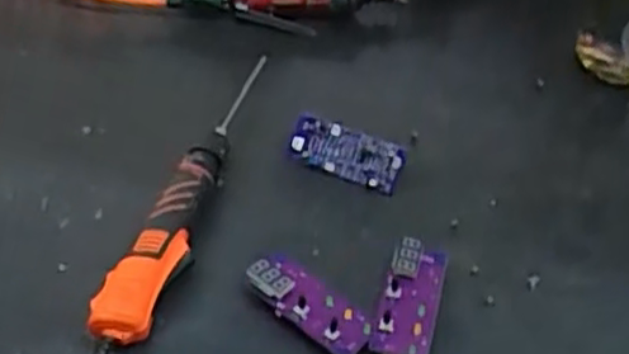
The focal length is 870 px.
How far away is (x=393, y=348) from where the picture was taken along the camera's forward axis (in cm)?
69.4

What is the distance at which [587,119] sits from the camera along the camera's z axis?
92.3cm

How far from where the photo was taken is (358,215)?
0.807 m

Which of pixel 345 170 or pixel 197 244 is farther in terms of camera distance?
pixel 345 170

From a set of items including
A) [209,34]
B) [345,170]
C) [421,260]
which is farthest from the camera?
[209,34]

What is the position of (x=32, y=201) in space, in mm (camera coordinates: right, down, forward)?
(-259, 22, 793)

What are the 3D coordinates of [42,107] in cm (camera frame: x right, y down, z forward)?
(-29.5, -7.6, 94.1)

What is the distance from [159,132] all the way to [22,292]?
0.700 feet

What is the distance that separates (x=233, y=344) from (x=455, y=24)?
504 mm

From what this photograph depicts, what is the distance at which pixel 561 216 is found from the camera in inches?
32.07

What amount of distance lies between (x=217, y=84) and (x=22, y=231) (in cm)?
24.0

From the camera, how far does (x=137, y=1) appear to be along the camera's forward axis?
3.067ft

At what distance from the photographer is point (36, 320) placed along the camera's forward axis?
2.409 ft

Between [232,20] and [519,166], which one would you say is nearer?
[519,166]

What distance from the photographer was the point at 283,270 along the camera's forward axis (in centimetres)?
72.9

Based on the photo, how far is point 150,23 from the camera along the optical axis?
960 millimetres

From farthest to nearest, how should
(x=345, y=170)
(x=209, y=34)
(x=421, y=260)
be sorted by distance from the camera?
(x=209, y=34) > (x=345, y=170) > (x=421, y=260)

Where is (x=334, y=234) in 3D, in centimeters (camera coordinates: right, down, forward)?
(1.8, 5.2, 79.2)

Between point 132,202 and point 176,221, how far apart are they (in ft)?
0.165

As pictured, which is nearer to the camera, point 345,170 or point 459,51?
point 345,170

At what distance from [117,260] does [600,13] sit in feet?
1.865

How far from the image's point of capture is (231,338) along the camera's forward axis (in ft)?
2.326

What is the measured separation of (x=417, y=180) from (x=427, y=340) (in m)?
0.182
